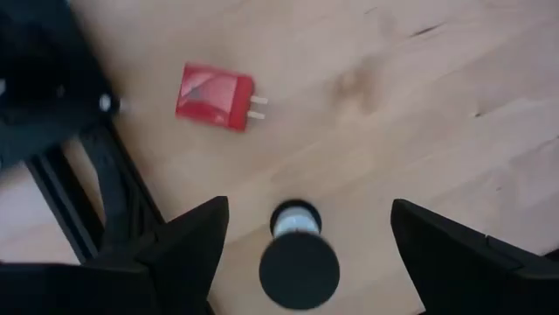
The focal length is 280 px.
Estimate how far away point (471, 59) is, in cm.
25.2
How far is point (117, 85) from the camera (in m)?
0.255
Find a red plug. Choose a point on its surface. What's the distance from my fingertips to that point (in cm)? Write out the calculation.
Where the fingertips would meet: at (308, 210), depth ≈ 11.0 cm
Red plug: at (216, 97), depth ≈ 23.1 cm
Ahead = object depth − fingertip depth = 23.1 − 11.0 = 12.1 cm
Right of the fingertips ≈ -6.4 cm
Down from the fingertips ≈ -7.1 cm
Total distance = √(ahead² + right² + down²) = √(12.1² + (-6.4)² + (-7.1)²) = 15.4 cm
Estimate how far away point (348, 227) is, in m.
0.266
